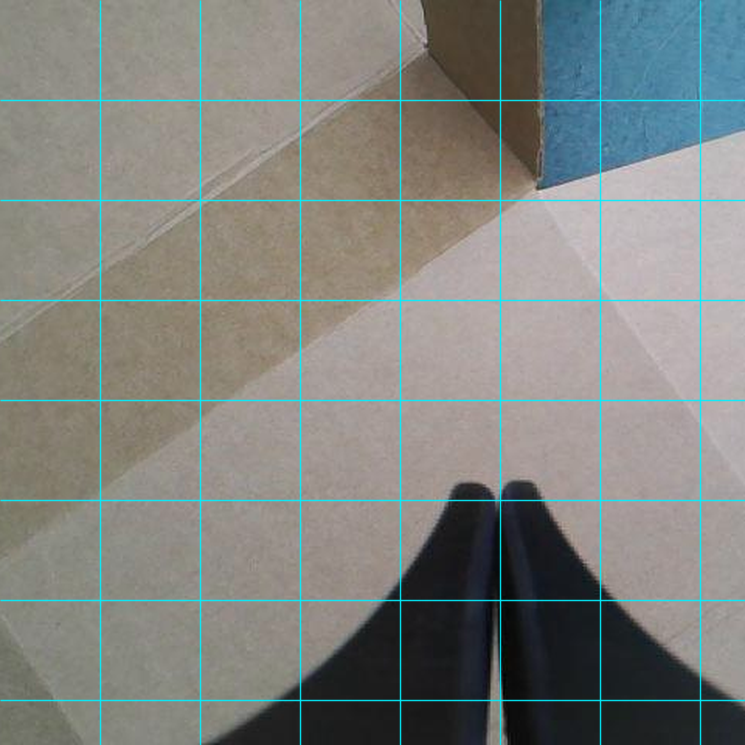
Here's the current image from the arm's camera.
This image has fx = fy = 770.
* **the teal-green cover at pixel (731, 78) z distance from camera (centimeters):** 34
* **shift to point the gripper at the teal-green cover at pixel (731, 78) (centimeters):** 11 to the right, 6 up
